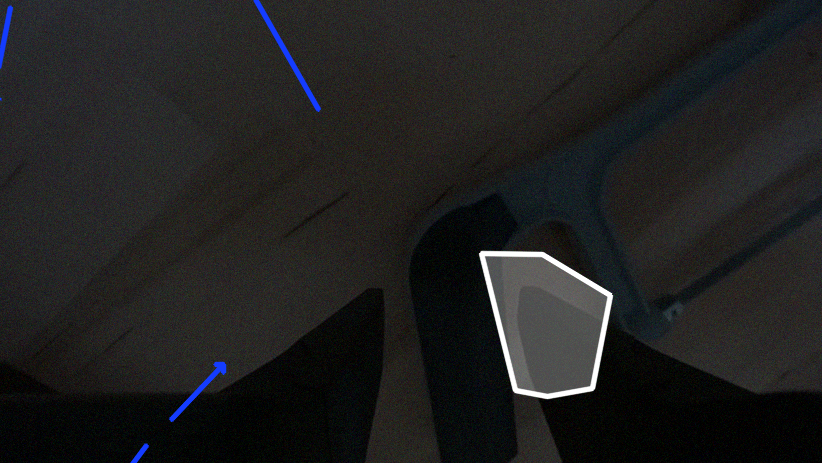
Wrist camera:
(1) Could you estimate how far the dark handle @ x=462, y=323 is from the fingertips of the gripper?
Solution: 1.5 cm
